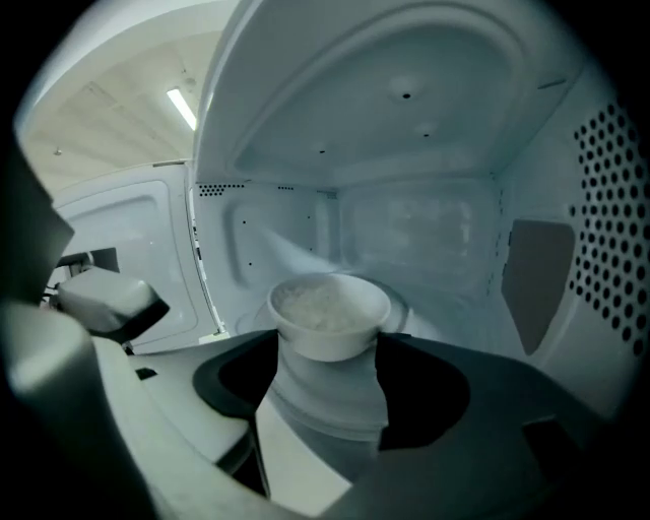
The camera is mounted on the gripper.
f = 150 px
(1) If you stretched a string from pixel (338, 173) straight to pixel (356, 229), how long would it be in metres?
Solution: 0.123 meters
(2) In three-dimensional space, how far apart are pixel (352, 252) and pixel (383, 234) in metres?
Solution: 0.081 meters
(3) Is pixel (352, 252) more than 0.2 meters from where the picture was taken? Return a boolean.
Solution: True
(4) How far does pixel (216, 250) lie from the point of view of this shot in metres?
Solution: 0.171 meters
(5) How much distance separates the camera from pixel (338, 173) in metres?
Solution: 0.220 meters
